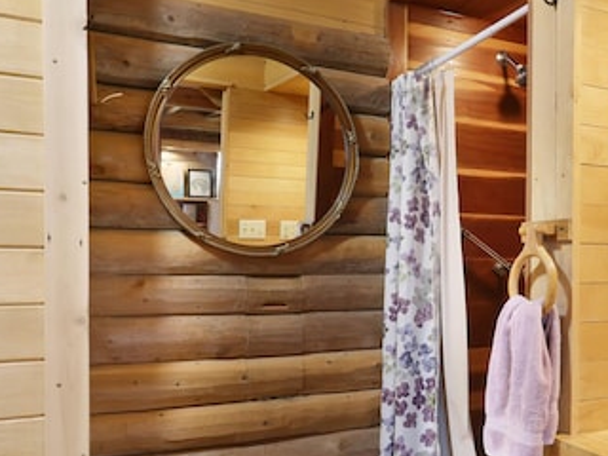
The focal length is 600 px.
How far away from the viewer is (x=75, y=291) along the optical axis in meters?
1.63

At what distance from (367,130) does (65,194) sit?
3.96 feet

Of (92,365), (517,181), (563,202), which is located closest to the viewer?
(563,202)

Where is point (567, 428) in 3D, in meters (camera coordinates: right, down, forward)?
(0.64, 0.49, 1.34)

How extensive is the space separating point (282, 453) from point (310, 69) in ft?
4.74

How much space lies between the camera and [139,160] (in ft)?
7.18

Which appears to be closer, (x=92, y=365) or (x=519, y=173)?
(x=92, y=365)

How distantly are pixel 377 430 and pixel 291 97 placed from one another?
1.34m

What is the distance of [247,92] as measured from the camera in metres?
2.29

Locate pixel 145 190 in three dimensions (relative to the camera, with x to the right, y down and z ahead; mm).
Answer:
(-516, -116, 2181)

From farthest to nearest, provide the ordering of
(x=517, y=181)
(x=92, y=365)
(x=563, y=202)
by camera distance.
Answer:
(x=517, y=181), (x=92, y=365), (x=563, y=202)

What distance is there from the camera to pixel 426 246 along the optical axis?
2.19 meters

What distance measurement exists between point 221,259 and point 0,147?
808 mm

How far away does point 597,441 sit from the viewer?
1.27 m

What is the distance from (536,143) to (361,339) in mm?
1145

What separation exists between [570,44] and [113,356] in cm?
170

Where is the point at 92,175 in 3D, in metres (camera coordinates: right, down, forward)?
(-0.67, -0.16, 2.14)

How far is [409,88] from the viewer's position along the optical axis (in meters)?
2.28

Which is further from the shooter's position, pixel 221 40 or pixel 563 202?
pixel 221 40

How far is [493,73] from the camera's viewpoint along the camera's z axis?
2649 mm

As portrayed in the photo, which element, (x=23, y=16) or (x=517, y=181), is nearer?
(x=23, y=16)

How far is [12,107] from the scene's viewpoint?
1.63 m

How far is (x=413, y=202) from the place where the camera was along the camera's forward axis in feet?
7.30
